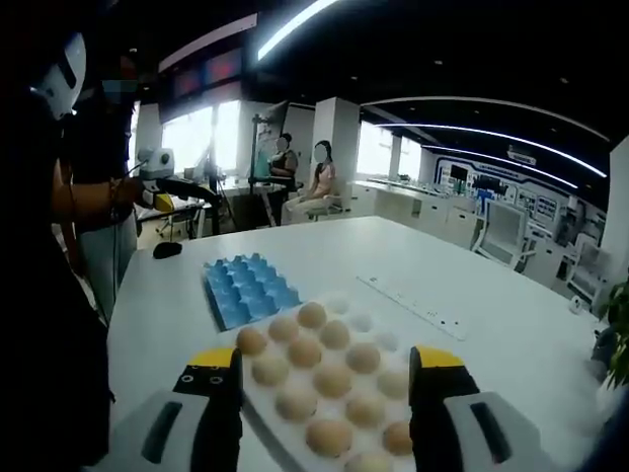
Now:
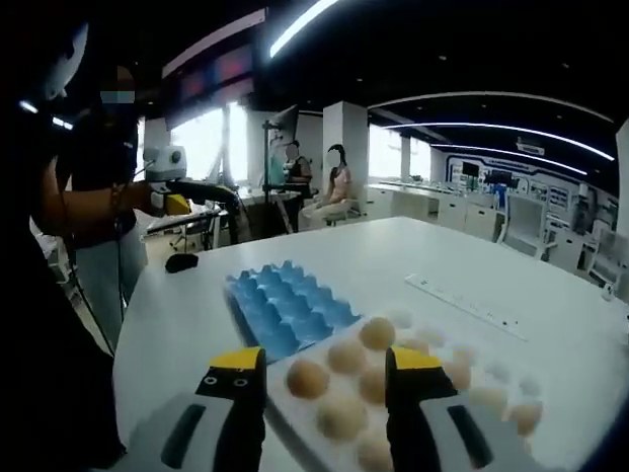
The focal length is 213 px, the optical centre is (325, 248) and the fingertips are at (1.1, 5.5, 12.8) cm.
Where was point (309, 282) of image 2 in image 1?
[270, 271]
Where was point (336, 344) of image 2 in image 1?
[277, 320]
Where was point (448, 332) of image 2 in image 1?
[378, 322]
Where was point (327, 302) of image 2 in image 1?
[281, 288]
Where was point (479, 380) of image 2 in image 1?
[390, 366]
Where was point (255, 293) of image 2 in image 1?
[225, 278]
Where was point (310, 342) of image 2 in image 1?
[259, 317]
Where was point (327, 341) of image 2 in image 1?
[272, 317]
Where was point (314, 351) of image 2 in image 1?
[261, 325]
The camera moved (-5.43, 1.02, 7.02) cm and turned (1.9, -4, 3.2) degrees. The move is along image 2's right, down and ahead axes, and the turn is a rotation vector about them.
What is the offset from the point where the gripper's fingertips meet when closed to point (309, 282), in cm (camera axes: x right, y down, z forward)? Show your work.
Match in image 1: (270, 271)
Lens distortion: too large to triangulate
Depth by eye ≈ 37.1 cm
Right of the camera ≈ -2.9 cm
Down from the camera ≈ 5.8 cm
From the fingertips = (right, down, depth) - fingertips = (-2.9, 5.8, 37.1) - (1.1, 5.5, 12.8) = (-4.0, 0.3, 24.3) cm
Between the fingers? no
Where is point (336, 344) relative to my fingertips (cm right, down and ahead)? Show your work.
Match in image 1: (277, 320)
Lens distortion: too large to triangulate
Depth by eye ≈ 21.7 cm
Right of the camera ≈ 1.2 cm
Down from the camera ≈ 10.5 cm
From the fingertips = (right, down, depth) - fingertips = (1.2, 10.5, 21.7) - (1.1, 5.5, 12.8) = (0.1, 5.0, 8.9) cm
Between the fingers? no
